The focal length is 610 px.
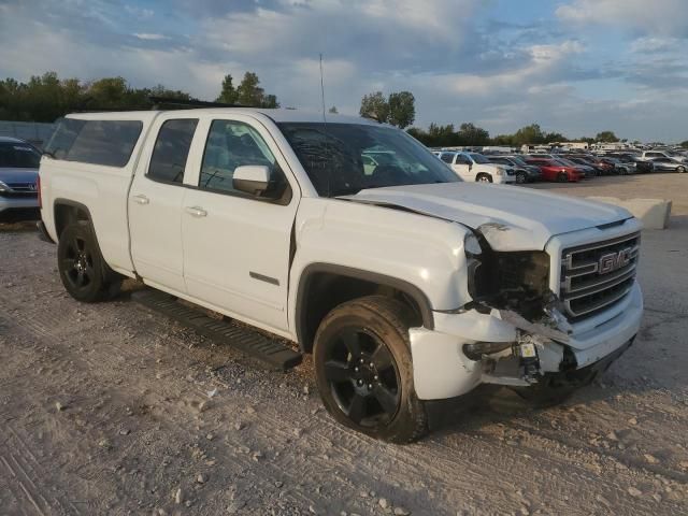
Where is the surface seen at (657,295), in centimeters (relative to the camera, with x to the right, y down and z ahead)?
(363, 43, 709)

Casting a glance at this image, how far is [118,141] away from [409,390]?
3.86m

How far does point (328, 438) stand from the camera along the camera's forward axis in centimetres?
363

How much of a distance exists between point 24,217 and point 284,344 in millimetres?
8364

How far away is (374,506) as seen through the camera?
2.97m

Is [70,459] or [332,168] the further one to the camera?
[332,168]

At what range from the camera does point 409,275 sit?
10.4 feet

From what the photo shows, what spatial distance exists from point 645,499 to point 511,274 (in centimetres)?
128

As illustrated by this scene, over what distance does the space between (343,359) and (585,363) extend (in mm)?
1367

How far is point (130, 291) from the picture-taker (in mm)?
6742

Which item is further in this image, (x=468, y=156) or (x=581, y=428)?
(x=468, y=156)

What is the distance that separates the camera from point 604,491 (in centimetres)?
310

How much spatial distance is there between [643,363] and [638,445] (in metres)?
1.47

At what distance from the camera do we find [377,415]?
3.64m

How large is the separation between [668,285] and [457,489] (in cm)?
575

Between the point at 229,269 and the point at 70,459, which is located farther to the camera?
the point at 229,269

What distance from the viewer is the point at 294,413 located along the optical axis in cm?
394

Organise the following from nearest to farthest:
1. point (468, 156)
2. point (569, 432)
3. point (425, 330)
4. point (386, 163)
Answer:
1. point (425, 330)
2. point (569, 432)
3. point (386, 163)
4. point (468, 156)

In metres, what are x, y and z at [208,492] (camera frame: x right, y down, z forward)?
(-0.68, 1.17, 3.06)

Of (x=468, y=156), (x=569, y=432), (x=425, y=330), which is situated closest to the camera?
(x=425, y=330)

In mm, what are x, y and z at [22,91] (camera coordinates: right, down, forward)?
(-27627, -14251, 52500)

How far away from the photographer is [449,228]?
3.08 meters

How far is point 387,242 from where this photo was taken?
10.8 feet
